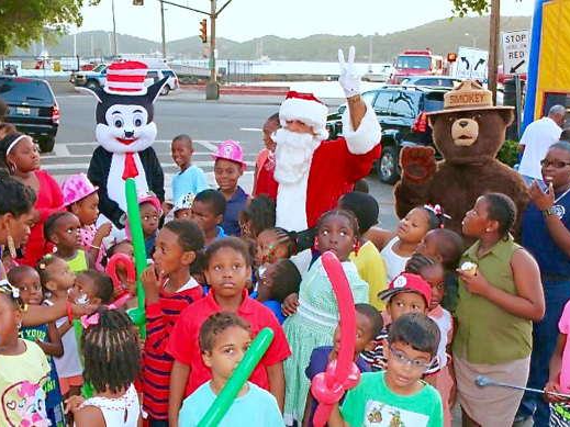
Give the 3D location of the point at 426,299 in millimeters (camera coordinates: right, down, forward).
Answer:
(657, 397, 3309)

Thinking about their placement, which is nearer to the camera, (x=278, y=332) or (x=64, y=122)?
(x=278, y=332)

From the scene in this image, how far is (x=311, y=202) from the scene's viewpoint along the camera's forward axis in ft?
15.1

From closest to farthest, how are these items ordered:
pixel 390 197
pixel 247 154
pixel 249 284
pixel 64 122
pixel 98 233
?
pixel 249 284 → pixel 98 233 → pixel 390 197 → pixel 247 154 → pixel 64 122

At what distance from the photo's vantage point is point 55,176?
12.2 metres

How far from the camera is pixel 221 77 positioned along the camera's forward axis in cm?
5013

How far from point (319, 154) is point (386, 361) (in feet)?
5.53

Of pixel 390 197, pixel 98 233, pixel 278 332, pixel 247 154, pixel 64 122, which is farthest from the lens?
pixel 64 122

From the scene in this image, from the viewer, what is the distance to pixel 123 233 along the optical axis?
5270mm

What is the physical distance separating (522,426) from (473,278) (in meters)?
1.54

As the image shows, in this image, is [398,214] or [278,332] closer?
[278,332]

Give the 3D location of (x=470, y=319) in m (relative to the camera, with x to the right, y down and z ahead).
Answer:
(0.98, 0.56, 3.75)

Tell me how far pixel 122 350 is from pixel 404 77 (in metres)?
23.8

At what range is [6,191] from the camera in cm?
326

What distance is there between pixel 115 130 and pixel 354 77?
1881 millimetres

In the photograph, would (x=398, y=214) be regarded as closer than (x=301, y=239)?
No

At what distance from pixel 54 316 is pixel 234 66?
5485 centimetres

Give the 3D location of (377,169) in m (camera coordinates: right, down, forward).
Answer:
(1.74, -0.83, 13.47)

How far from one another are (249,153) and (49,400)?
501 inches

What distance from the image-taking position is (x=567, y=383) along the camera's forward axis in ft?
11.4

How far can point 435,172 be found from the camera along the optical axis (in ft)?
17.2

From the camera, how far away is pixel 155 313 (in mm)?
3392

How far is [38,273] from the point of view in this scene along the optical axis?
4056 mm
